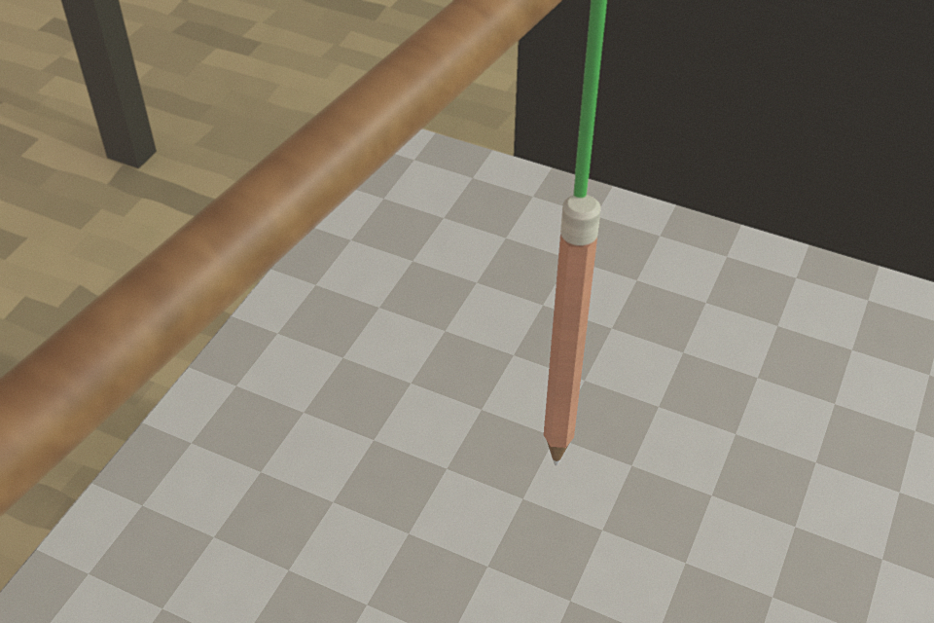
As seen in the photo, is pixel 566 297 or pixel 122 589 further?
pixel 122 589

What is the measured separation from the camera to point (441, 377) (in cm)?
64.1

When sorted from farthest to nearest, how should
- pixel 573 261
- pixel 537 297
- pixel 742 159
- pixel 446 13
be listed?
pixel 742 159 → pixel 537 297 → pixel 573 261 → pixel 446 13

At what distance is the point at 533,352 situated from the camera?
2.144ft

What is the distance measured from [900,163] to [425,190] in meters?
0.428

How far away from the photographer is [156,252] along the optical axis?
0.131 meters

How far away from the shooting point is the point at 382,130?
0.149 metres

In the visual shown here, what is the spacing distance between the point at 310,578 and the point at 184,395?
0.139 metres

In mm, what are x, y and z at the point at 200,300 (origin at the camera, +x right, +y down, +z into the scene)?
(-30, -1, 130)

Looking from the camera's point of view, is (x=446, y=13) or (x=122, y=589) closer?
(x=446, y=13)

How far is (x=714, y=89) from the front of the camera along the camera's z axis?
3.173 feet

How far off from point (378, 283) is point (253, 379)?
0.328ft

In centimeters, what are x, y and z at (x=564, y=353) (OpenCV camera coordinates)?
(2.2, 1.0, 26.2)

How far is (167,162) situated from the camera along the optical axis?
2126 mm

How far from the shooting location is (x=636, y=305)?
2.228ft

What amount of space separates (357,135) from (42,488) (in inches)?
63.90

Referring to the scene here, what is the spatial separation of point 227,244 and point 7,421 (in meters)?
0.032

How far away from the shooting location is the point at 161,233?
1.994 m

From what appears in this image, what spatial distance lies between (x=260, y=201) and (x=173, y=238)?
11 mm

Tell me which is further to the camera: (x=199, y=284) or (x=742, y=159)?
(x=742, y=159)

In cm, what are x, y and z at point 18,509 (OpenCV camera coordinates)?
(-63.0, 27.8, 160.8)

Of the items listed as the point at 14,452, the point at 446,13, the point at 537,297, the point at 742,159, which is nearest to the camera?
the point at 14,452

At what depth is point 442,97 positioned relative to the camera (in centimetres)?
15.7
